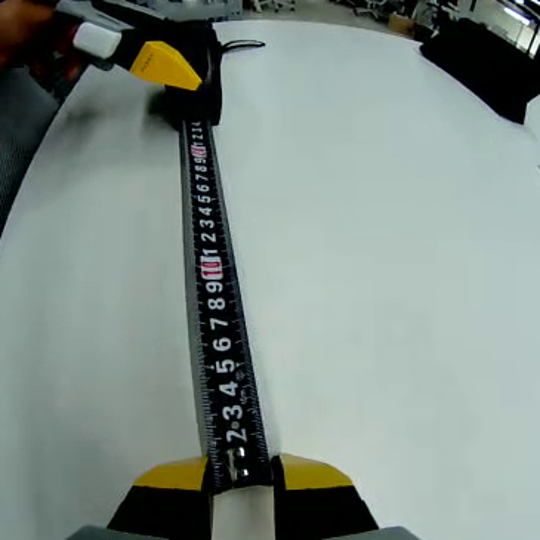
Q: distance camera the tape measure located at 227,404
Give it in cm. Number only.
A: 12.6
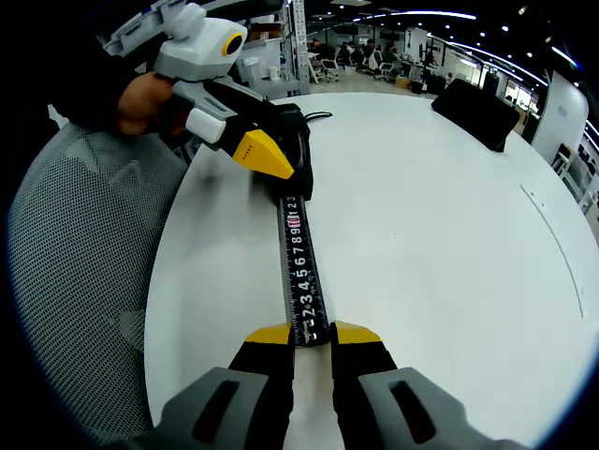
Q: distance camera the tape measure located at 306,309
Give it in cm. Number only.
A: 11.9
